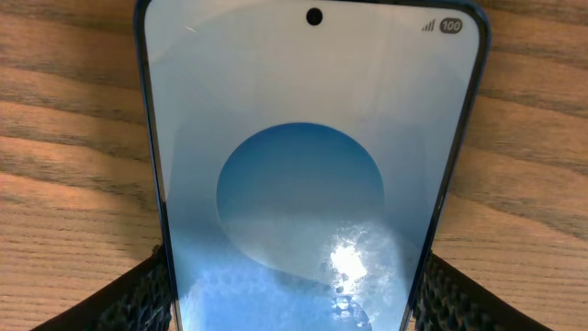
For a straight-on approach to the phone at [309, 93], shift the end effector 0.4 centimetres right and 5.8 centimetres up.
